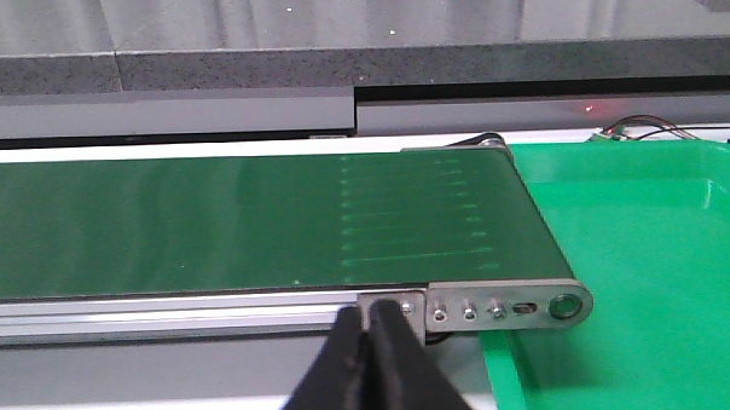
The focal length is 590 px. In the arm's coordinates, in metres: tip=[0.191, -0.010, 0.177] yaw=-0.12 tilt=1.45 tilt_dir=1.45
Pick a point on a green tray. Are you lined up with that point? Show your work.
Green tray: pixel (635, 399)
Going straight down, the gripper lands: below the picture
Offset right in the picture ≈ 0.135 m
Offset up in the picture ≈ 0.135 m
Picture right, in the arm's axes = (cos(yaw), sin(yaw)) = (cos(-0.12), sin(-0.12)) = (0.993, -0.120)
Picture up, in the arm's axes = (-sin(yaw), cos(yaw)) = (0.120, 0.993)
Move = offset right × picture right + offset up × picture up = 0.135 × (0.993, -0.120) + 0.135 × (0.120, 0.993) = (0.150, 0.118) m
Target = tip + move = (0.191, -0.010) + (0.150, 0.118) = (0.341, 0.108) m
Length of the move = √(0.150² + 0.118²) = 0.191 m
Lined up (within 0.02 m)? 0.191 ≥ 0.02, so no
